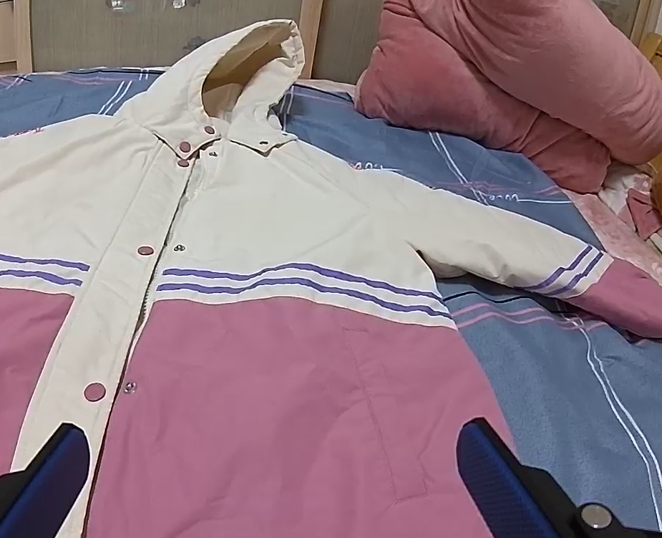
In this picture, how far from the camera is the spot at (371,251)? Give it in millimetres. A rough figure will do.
roughly 416 mm
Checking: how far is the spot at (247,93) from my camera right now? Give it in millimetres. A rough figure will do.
roughly 677 mm
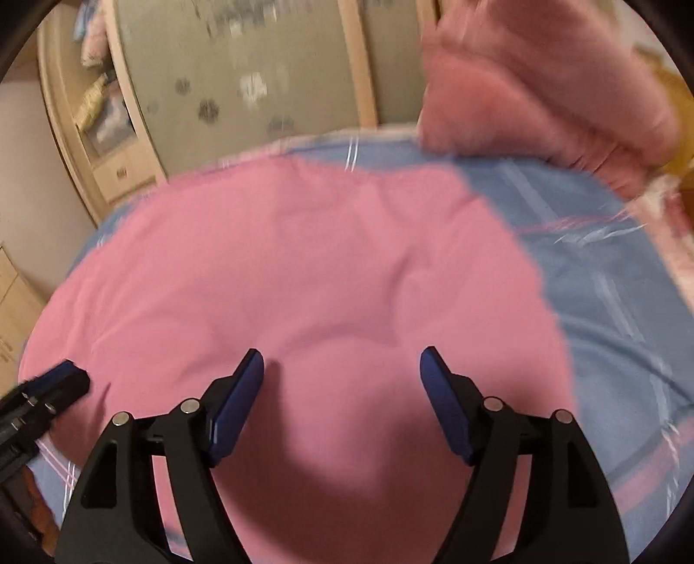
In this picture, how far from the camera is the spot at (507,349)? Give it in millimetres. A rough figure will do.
roughly 112 mm
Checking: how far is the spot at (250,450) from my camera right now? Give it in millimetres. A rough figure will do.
roughly 92 mm
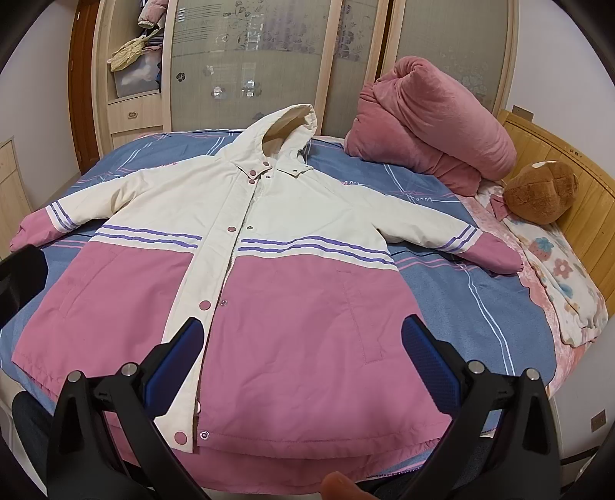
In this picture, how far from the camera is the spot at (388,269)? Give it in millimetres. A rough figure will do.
roughly 366 mm
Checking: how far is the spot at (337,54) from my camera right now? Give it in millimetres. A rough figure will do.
roughly 818 mm
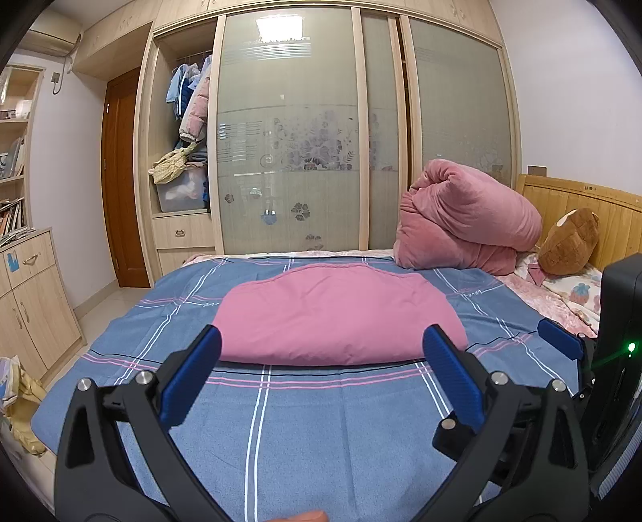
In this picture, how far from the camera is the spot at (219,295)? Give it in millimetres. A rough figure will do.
roughly 738 mm
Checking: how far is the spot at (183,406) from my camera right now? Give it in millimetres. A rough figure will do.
roughly 73 mm
